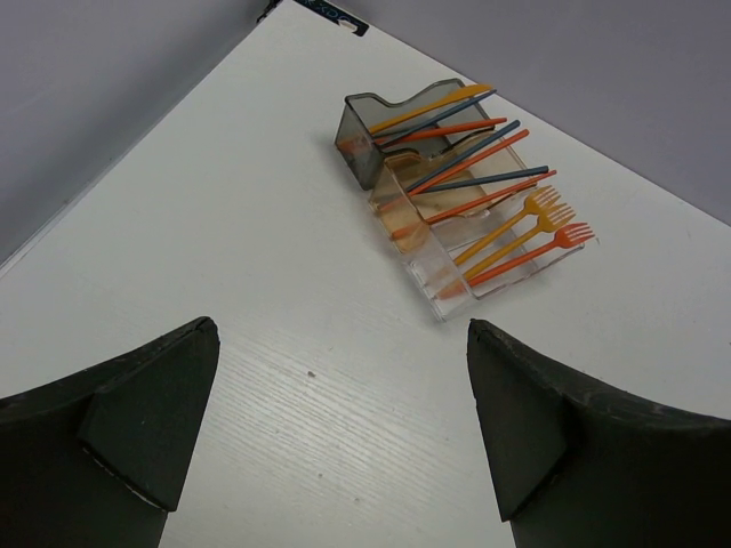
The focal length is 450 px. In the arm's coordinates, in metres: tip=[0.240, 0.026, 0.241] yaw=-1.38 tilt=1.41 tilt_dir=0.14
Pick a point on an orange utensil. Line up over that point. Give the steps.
Orange utensil: at (556, 216)
Where the gripper would land: (254, 443)
Error right in the image ≈ 0.273 m
Error up in the image ≈ 0.227 m
Image right, in the arm's axes = (cos(yaw), sin(yaw)) = (cos(-1.38), sin(-1.38)) = (0.190, -0.982)
Image up, in the arm's axes = (-sin(yaw), cos(yaw)) = (0.982, 0.190)
Move = error right · image right + error up · image up = 0.273 · (0.190, -0.982) + 0.227 · (0.982, 0.190) = (0.275, -0.225) m
New position = tip + move = (0.240, 0.026) + (0.275, -0.225) = (0.515, -0.199) m
Length of the move = √(0.275² + (-0.225)²) = 0.355 m
Already lined up (within 0.02 m)? 0.355 ≥ 0.02, so no
